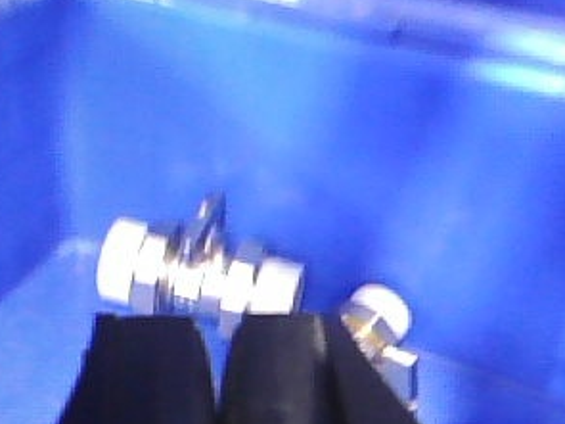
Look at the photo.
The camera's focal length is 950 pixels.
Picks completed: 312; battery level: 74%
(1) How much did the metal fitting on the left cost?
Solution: Can't tell from the photo
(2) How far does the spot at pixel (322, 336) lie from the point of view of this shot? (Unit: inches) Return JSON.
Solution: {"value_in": 4.4}
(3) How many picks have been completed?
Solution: 312 picks
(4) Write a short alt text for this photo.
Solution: Metal fittings with white ends in a blue bin
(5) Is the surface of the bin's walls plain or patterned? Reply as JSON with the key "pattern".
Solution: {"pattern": "plain"}
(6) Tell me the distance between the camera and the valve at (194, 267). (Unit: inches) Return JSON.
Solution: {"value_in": 18.3}
